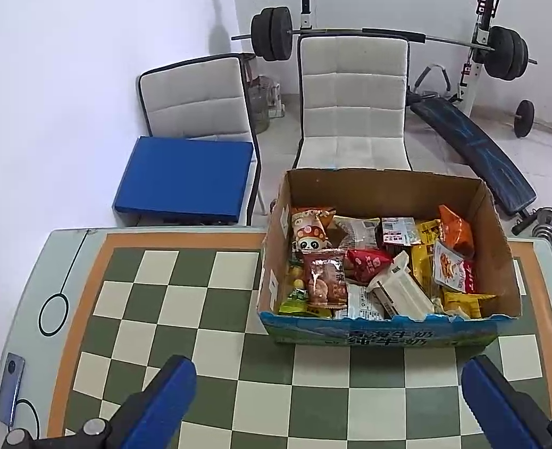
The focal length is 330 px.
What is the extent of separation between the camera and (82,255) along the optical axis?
625 millimetres

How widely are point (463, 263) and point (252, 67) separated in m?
1.72

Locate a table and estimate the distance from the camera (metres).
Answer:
(240, 432), 0.366 metres

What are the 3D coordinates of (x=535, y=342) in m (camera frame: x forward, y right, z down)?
(0.359, 0.394, 0.174)

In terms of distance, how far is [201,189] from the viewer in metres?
0.99

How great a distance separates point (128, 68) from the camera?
94.4 cm

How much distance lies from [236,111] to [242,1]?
1.21 m

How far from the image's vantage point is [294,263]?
1.591ft

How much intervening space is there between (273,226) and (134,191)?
2.320 feet

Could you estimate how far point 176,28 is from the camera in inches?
46.45

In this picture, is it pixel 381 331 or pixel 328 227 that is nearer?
pixel 381 331

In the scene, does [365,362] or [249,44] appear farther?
[249,44]

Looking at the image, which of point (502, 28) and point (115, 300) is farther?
point (502, 28)

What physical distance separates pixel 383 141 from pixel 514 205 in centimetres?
77.8

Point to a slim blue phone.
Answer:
[10, 394]

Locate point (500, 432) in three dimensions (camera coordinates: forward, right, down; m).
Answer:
(0.063, 0.063, 0.059)

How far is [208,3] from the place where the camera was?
54.99 inches

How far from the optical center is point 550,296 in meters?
0.40

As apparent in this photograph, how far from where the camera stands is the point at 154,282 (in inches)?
21.50
